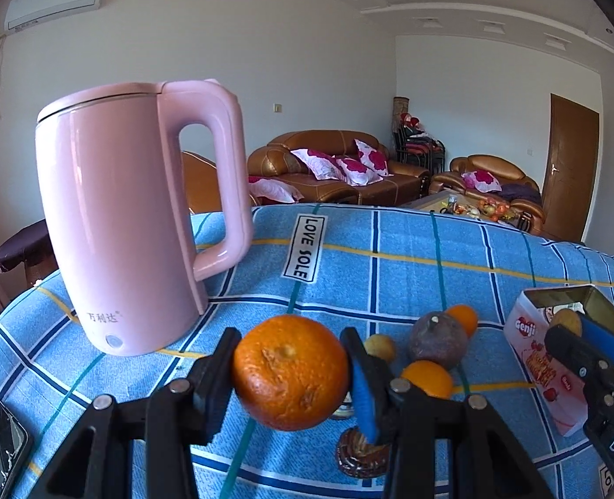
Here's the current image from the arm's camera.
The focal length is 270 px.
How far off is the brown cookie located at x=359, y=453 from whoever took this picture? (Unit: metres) Somewhere near 0.109 metres.
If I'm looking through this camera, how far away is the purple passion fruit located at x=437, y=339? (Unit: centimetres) I'd estimate 16.7 centimetres.
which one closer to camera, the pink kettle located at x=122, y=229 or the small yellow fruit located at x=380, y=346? The pink kettle, by the look of it.
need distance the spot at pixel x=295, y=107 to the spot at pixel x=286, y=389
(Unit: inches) ~113.4 inches
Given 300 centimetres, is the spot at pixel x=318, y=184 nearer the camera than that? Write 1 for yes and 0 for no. 1
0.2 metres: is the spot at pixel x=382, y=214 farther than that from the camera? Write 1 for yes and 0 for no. 1
